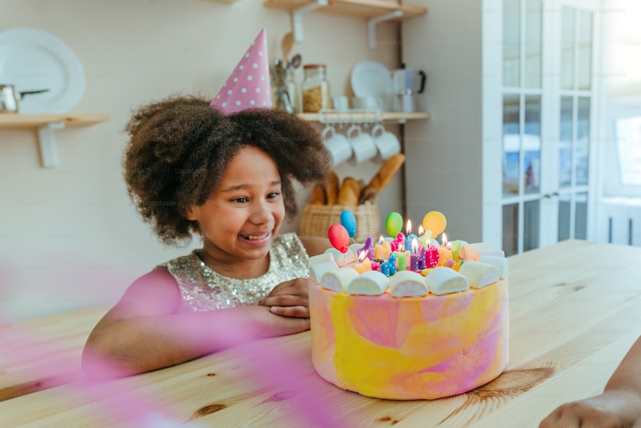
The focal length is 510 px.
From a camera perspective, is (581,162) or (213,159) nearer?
(213,159)

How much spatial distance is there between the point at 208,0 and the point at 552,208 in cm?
170

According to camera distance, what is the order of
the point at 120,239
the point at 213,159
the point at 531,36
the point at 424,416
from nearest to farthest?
the point at 424,416 → the point at 213,159 → the point at 120,239 → the point at 531,36

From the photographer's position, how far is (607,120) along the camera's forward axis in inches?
104

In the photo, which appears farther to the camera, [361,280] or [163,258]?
[163,258]

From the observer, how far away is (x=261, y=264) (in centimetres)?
99

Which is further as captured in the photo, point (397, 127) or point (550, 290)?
point (397, 127)

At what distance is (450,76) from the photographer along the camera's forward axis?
6.69ft

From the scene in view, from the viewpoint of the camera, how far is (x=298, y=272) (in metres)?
1.03

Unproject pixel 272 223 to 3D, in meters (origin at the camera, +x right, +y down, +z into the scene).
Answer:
(-0.08, 0.02, 0.91)

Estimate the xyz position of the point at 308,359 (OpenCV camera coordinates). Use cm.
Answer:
(-2, 20, 70)

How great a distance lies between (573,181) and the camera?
8.02 ft

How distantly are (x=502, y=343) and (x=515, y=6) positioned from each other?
1818mm

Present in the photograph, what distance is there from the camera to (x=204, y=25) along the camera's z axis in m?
1.68

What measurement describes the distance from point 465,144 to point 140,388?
66.3 inches

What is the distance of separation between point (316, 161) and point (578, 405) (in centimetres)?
68

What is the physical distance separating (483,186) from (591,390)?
4.93 ft

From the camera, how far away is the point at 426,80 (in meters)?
2.13

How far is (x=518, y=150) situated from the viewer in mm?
2139

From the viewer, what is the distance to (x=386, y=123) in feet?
7.18

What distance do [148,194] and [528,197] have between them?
1780mm

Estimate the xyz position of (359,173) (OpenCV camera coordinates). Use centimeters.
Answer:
(16, -17, 214)

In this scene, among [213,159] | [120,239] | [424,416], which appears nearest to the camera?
[424,416]
